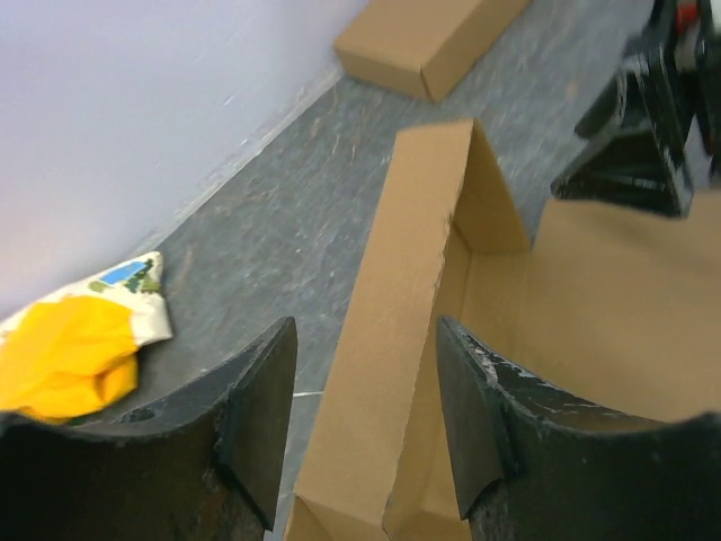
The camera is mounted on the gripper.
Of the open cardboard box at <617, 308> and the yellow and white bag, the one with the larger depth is the yellow and white bag.
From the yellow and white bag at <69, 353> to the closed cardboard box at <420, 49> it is 579 mm.
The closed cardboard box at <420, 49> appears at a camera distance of 557 mm.
